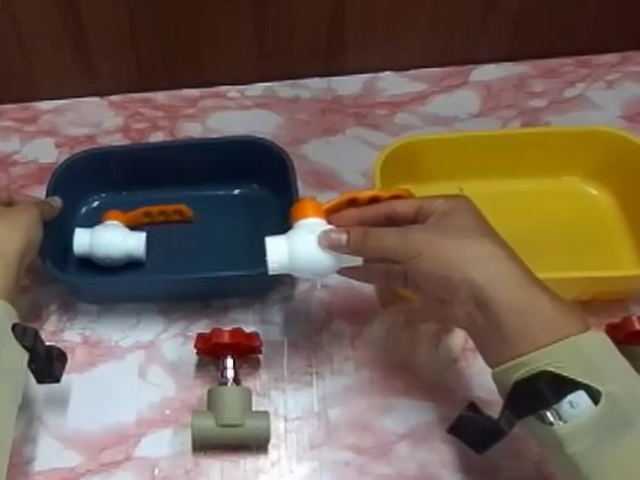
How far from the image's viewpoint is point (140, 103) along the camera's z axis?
77.0 cm

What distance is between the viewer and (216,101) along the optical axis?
2.556 ft

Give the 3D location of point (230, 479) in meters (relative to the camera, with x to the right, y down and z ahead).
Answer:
(-0.072, 0.198, 0.525)

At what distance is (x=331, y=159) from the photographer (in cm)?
73.7

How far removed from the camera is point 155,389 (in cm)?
56.4

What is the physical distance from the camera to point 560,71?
828 mm

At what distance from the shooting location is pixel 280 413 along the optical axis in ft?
1.853

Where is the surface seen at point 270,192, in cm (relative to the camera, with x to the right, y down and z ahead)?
(-5.1, -5.0, 68.2)

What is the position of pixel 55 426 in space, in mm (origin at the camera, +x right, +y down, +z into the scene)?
(-231, 165, 534)

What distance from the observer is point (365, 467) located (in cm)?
54.4

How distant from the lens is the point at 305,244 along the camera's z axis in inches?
19.76

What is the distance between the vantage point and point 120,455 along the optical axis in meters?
0.527

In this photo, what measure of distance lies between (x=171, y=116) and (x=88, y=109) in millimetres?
104
